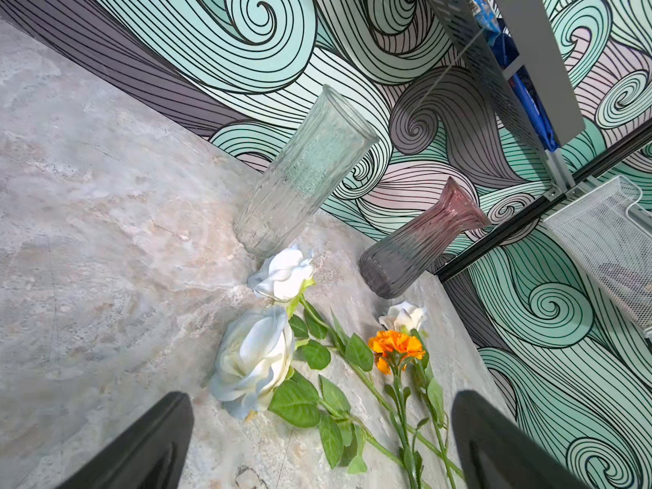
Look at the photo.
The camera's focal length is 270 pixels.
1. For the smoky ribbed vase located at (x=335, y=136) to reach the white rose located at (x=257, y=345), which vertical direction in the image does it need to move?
down
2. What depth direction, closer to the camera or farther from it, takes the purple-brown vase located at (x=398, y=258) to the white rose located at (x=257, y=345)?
closer
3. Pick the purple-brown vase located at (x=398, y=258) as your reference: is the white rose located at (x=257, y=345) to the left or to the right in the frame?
left
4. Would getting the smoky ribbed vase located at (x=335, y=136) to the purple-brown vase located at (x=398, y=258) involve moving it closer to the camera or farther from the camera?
farther
